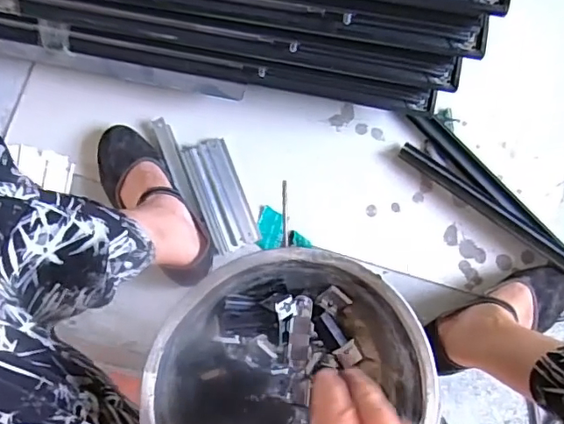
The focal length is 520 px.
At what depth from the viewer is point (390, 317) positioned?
1.140 feet

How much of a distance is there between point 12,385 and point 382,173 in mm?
589

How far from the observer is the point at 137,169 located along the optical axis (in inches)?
28.18

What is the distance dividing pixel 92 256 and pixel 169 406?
0.155m

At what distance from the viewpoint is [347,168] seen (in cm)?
79.1

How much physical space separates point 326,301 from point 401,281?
440mm

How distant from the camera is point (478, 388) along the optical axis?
75.6 centimetres

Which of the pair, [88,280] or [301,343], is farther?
[88,280]

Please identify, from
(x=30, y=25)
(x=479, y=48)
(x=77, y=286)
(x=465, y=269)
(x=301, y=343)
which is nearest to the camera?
(x=301, y=343)

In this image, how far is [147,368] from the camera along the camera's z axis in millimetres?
323

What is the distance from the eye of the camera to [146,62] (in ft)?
2.429

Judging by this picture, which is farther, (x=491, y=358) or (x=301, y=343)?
(x=491, y=358)

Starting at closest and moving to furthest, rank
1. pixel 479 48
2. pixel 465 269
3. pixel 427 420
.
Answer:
1. pixel 427 420
2. pixel 479 48
3. pixel 465 269

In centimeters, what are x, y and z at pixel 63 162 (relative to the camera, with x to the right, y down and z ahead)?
(-32.0, -7.3, 75.7)

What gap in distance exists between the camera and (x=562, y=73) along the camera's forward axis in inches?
33.03

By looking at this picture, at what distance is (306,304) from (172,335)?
94mm

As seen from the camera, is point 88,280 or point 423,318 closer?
point 88,280

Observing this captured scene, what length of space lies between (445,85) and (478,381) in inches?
16.88

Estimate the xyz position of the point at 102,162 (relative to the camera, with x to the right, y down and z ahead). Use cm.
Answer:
(-25.4, -7.0, 73.1)

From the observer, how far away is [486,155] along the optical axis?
80.4 cm

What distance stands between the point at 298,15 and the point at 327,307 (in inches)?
14.97

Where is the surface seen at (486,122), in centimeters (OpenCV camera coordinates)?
(32.2, -14.1, 81.3)

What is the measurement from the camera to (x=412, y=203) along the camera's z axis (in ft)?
2.575
